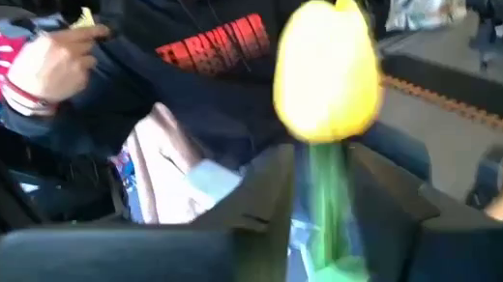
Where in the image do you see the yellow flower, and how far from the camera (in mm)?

328,70, 109 mm

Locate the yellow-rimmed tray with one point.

not visible

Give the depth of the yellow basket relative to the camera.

no yellow basket visible

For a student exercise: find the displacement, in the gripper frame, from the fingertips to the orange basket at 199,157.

not in view

